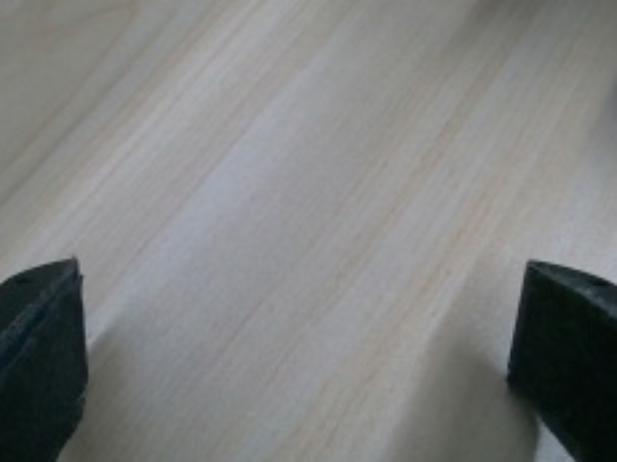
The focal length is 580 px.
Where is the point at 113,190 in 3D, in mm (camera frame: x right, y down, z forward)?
(-41, -9, 120)

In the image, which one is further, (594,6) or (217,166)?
(594,6)

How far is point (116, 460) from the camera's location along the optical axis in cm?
9.3

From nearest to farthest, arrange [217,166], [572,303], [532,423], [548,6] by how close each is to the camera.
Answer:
[572,303]
[532,423]
[217,166]
[548,6]

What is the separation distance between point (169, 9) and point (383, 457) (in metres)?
0.118

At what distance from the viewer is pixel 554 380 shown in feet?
0.284

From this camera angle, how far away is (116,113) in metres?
0.130

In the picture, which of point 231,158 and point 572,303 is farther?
point 231,158

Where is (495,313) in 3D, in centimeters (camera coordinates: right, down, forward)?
(3.5, 1.6, 11.5)

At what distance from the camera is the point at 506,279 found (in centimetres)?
11.9

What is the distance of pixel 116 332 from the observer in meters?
0.105

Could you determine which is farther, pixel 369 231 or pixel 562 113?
pixel 562 113

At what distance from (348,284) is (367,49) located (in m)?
0.065

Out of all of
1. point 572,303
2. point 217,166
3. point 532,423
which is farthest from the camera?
point 217,166

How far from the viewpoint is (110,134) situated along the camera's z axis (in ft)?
0.417

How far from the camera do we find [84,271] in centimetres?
11.0

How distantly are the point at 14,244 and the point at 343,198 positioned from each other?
0.068m

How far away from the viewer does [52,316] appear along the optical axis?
0.073m

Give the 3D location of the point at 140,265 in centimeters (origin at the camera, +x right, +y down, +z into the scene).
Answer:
(-3.3, 0.7, 11.2)

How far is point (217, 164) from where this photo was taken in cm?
12.6

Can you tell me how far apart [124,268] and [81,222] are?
0.57 inches

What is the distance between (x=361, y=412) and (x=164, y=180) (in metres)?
0.062

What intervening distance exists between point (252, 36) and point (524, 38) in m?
0.068
